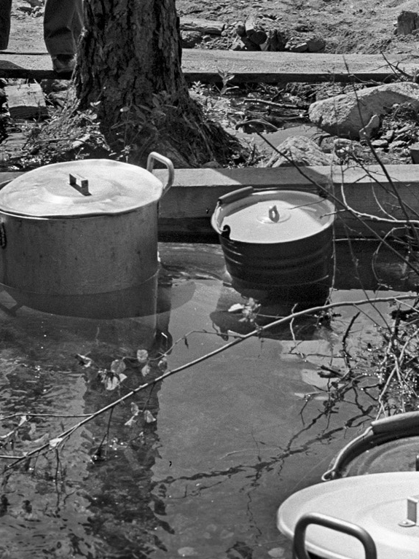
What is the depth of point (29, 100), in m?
5.949
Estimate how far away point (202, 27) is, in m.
8.289
